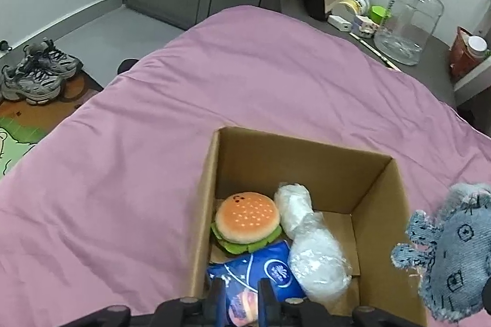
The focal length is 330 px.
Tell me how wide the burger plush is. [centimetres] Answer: 5.7
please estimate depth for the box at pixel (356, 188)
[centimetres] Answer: 29.1
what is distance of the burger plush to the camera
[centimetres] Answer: 26.9
